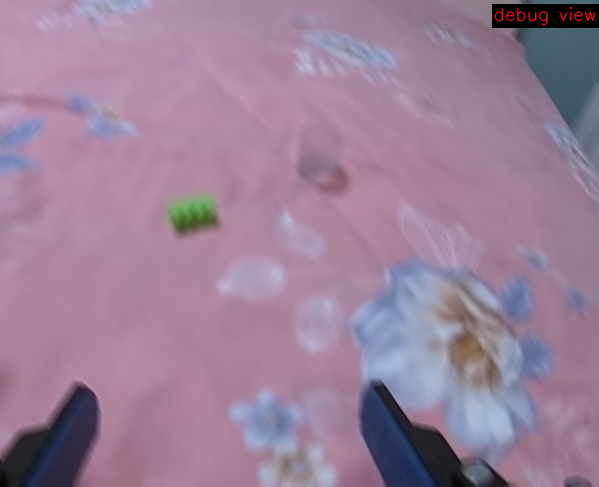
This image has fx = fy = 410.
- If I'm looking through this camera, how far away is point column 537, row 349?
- 14.4 inches
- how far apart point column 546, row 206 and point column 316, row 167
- 15.3 inches
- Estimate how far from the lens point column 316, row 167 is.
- 18.2 inches
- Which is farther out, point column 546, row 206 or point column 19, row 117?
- point column 546, row 206
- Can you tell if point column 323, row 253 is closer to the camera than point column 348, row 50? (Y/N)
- Y
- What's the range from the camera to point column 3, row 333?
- 9.2 inches
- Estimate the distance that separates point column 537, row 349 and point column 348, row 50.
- 27.5 inches
